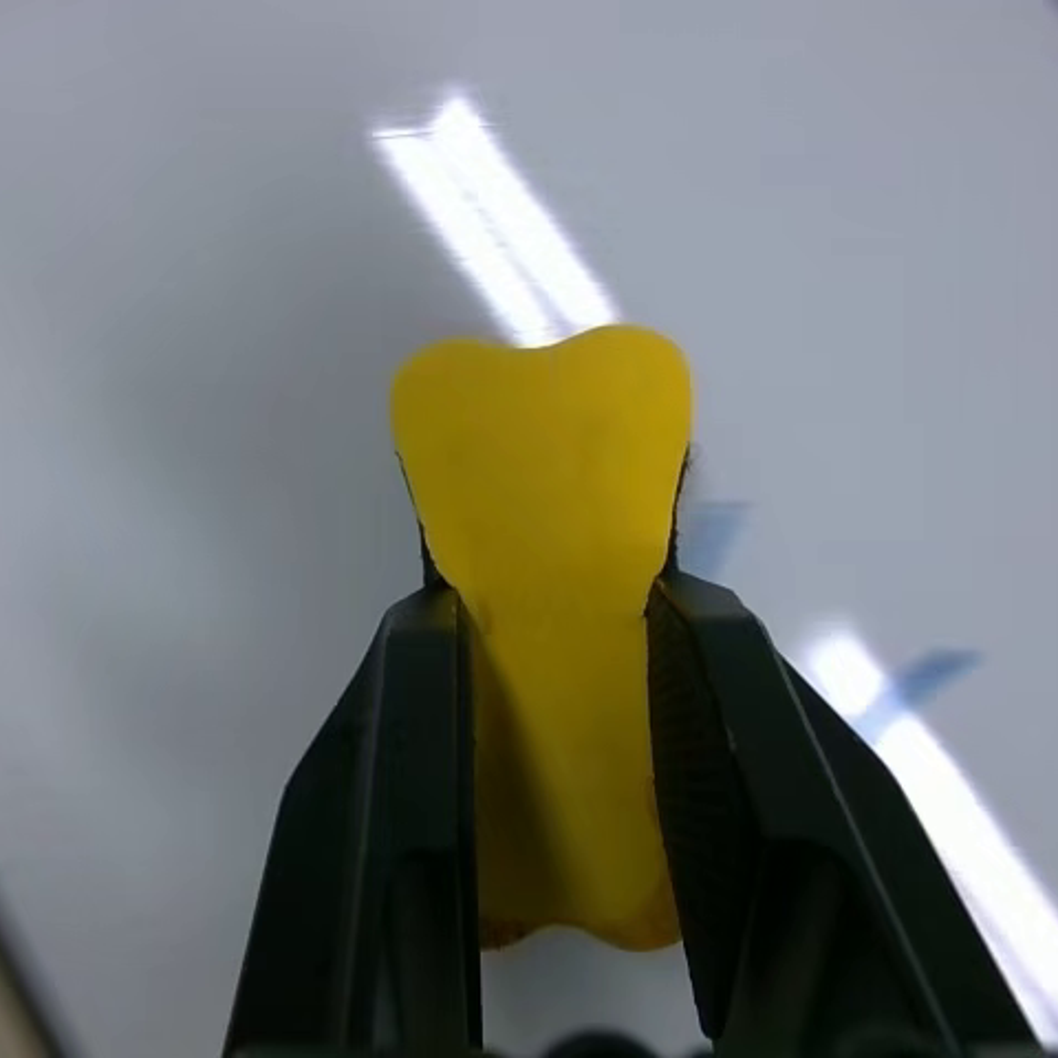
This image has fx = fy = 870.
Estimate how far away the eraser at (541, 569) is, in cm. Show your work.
Actual size ≈ 6.3 cm
Opposite edges: (541, 344), (541, 929)
Size in the image = 929 - 344 = 585 px
Depth = focal length · actual size / size in the image = 870 · 6.3 / 585 = 9.4 cm
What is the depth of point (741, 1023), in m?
0.068
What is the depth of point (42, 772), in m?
0.135
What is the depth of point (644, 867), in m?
0.089
